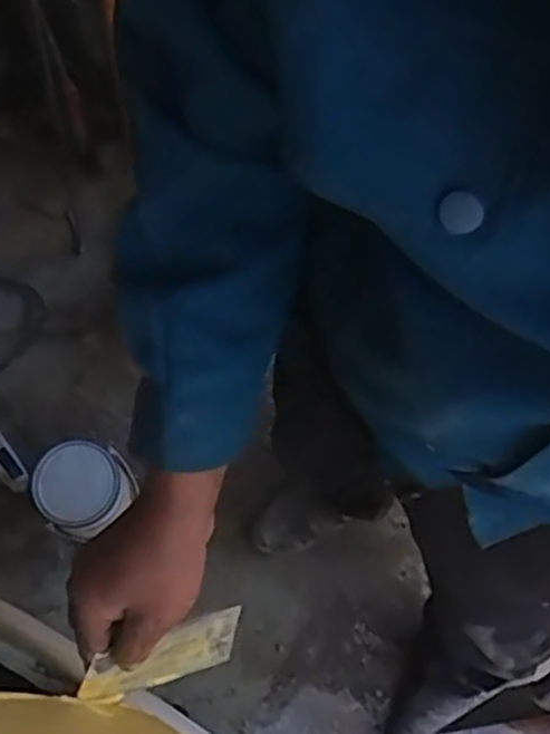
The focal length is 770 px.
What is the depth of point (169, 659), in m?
0.57
